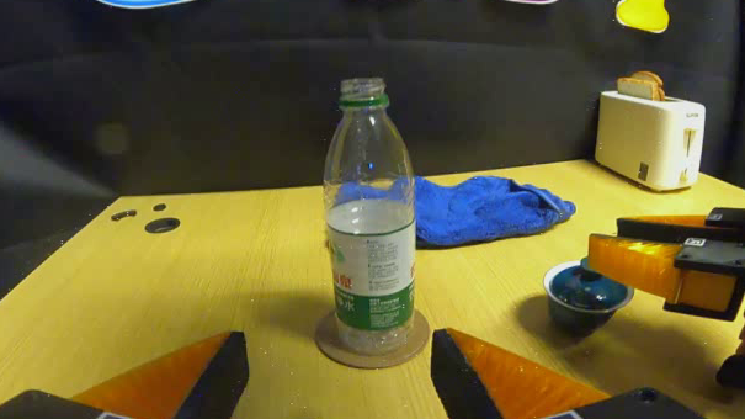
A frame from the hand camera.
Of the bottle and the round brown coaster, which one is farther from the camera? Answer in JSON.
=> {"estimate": "round brown coaster"}
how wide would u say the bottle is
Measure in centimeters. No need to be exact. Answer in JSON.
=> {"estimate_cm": 5}
